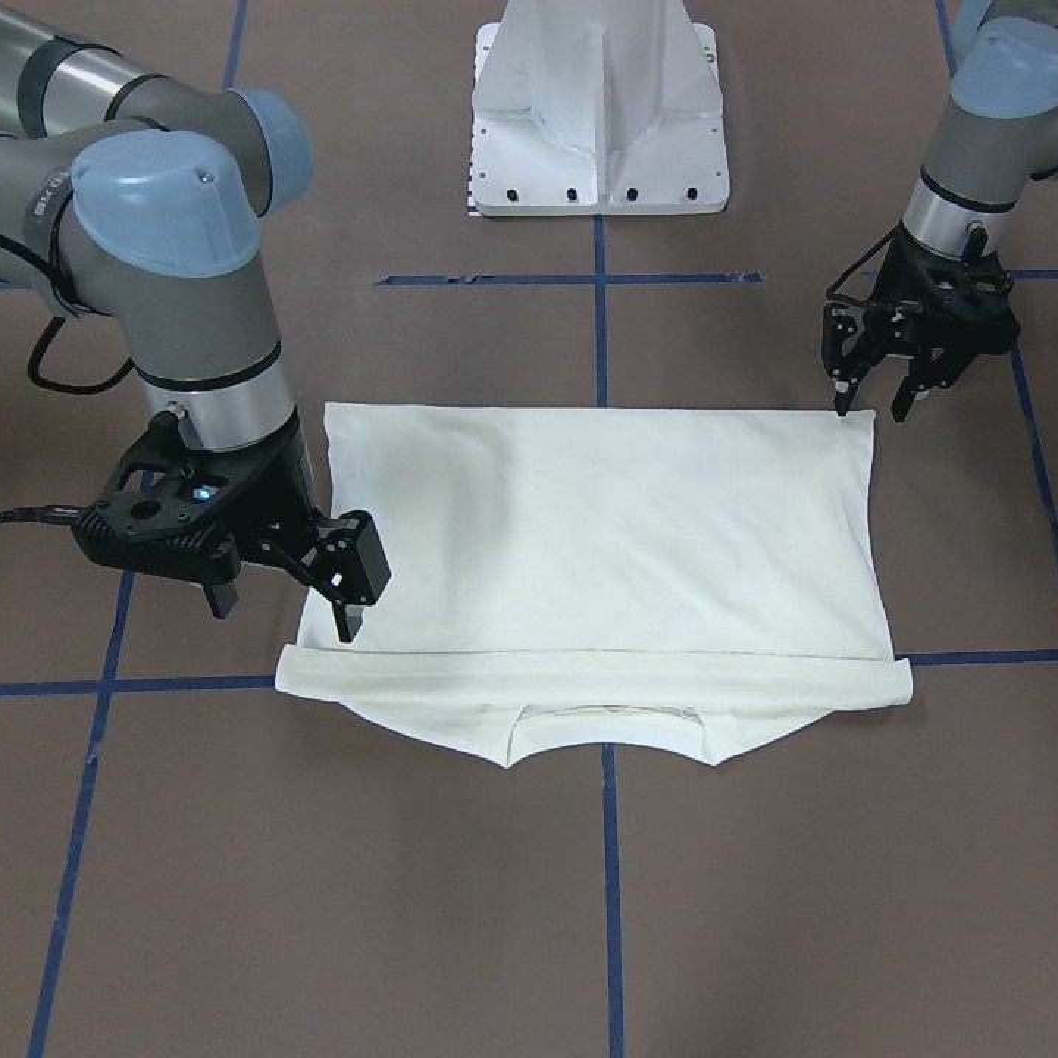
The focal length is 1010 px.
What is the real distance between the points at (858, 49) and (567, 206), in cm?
39.9
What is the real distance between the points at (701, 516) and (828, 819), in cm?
27.0
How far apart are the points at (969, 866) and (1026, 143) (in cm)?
53.4
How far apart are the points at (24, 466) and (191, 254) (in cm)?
52.4
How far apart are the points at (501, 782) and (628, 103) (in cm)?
66.6
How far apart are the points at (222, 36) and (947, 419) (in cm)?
87.8
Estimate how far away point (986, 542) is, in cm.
89.0
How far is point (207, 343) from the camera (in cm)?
51.4
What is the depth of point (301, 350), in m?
0.948
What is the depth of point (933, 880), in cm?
77.6
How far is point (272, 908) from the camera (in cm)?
74.4
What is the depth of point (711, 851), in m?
0.779
